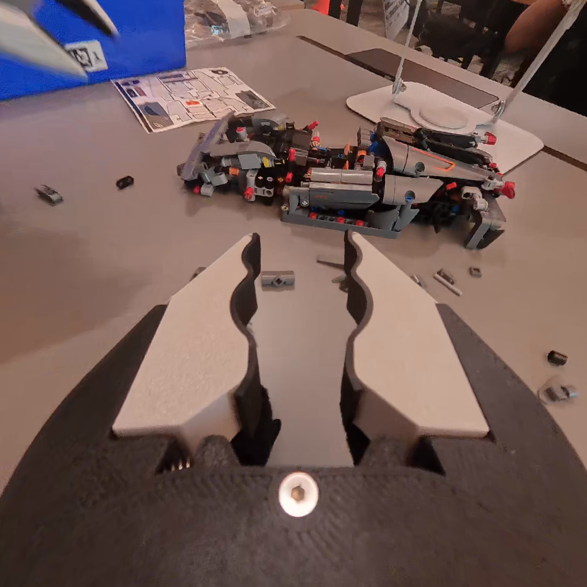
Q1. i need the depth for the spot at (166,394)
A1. 7 cm

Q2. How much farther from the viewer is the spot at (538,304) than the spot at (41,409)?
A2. 7 cm

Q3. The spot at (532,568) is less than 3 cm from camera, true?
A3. no

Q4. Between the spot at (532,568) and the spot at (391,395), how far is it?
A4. 3 cm

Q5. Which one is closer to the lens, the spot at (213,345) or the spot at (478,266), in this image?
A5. the spot at (213,345)

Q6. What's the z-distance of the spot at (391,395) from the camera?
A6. 7 cm

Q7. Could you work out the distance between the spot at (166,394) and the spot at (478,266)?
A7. 27 cm

